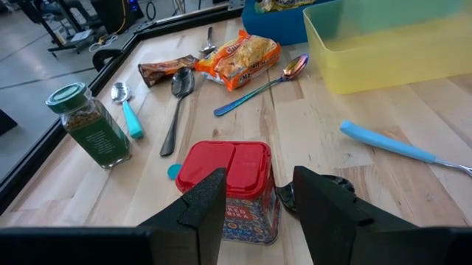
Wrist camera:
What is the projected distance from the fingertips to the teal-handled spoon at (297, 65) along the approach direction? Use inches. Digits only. 11.4
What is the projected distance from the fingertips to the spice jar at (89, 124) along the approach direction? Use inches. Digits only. 6.6
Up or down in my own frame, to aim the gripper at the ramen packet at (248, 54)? up
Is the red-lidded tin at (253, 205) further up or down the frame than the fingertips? down
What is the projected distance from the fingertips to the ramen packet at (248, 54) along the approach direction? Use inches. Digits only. 12.1
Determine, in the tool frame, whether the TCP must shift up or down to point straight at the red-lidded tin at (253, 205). down
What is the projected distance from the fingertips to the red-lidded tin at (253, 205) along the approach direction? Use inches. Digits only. 1.4
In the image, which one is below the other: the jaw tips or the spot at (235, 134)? the jaw tips
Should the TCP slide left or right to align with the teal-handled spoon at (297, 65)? right
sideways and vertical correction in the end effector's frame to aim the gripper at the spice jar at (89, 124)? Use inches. 7.3 to the left, 1.1 down
